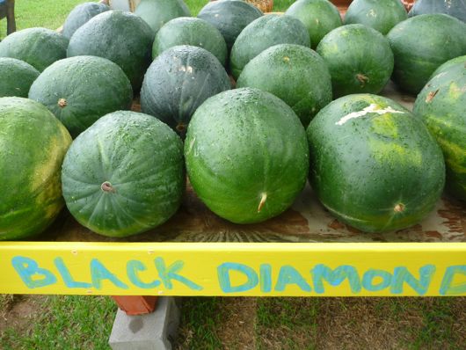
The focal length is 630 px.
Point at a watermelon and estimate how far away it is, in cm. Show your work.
Pixel: (374, 163)
Opposite edges: (322, 110), (425, 215)
Apparent size = sqrt((425 - 322)**2 + (215 - 110)**2) = 147 px
True size ~ 29.0 cm
Depth = focal length * true size / apparent size = 630 * 29.0 / 147 = 124.3 cm
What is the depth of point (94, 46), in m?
1.694
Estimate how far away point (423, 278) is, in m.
1.221
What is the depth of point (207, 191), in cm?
125.1
